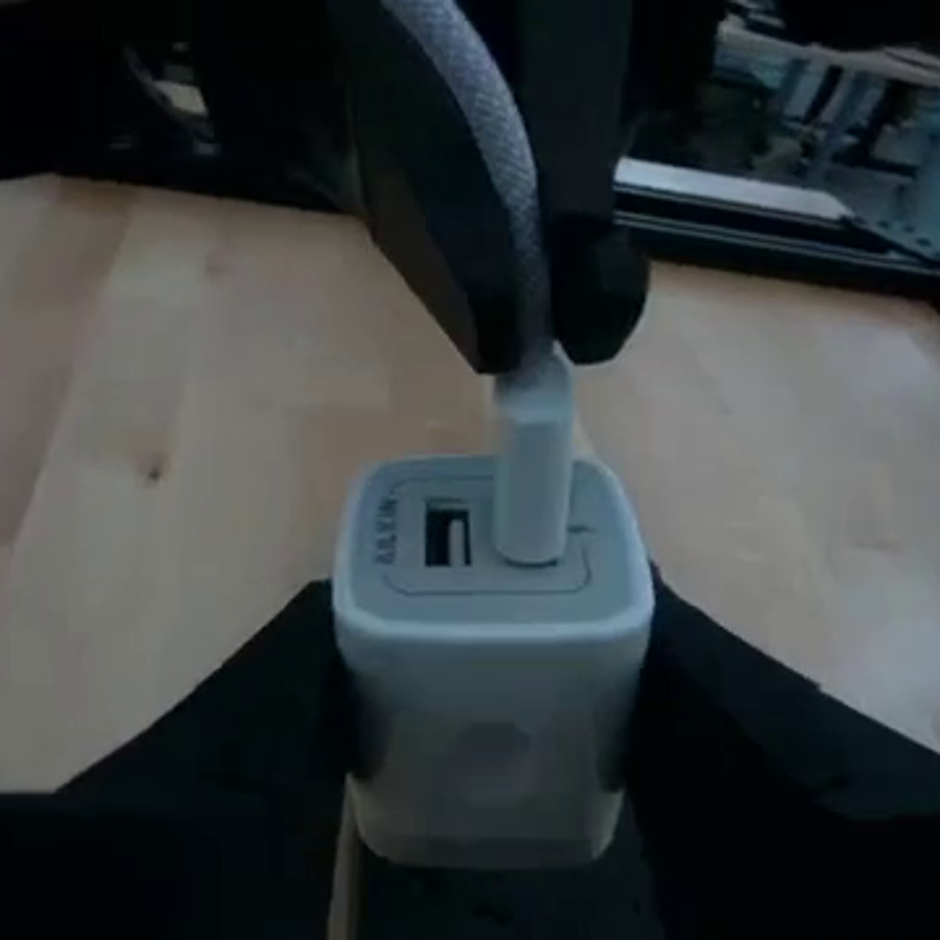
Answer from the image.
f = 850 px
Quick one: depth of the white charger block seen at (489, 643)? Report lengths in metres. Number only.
0.082
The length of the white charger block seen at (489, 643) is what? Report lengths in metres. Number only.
0.048
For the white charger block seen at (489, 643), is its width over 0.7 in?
Yep
